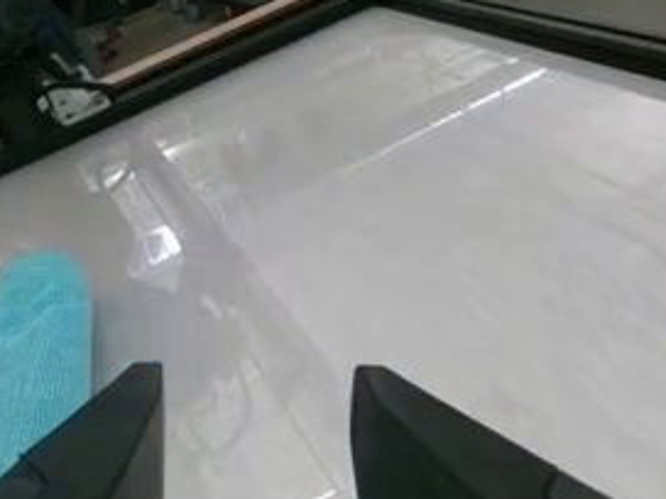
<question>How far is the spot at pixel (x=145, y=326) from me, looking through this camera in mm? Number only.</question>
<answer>418</answer>
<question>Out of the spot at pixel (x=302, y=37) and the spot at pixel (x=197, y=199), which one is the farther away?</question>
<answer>spot at pixel (x=302, y=37)</answer>
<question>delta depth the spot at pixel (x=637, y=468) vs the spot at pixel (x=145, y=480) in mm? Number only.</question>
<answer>199</answer>
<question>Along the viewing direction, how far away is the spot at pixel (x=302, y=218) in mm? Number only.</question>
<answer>473</answer>
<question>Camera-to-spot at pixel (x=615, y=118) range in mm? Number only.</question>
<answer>475</answer>
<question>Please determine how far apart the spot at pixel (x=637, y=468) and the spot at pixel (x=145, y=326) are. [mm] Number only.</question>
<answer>245</answer>
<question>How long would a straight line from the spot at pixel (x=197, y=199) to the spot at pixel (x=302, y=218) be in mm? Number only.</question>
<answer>95</answer>
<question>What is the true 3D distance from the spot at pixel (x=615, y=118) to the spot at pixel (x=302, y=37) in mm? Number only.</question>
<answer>370</answer>
